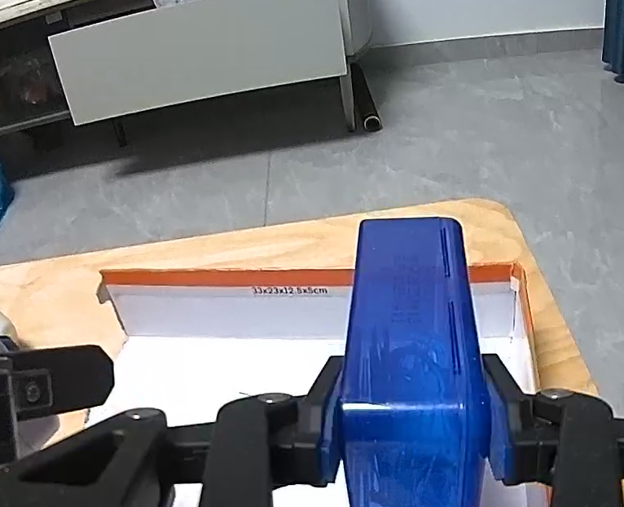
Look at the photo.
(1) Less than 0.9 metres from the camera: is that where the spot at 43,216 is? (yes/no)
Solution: no
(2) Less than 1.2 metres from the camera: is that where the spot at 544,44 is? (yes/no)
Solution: no
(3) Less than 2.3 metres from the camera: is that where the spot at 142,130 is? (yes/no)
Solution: yes
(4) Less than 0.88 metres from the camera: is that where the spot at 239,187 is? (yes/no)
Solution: no
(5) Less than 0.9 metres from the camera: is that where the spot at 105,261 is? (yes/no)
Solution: yes
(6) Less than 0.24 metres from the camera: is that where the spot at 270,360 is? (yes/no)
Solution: no
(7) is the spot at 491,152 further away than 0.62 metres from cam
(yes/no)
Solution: yes
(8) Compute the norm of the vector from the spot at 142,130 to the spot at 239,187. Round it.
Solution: 0.5 metres
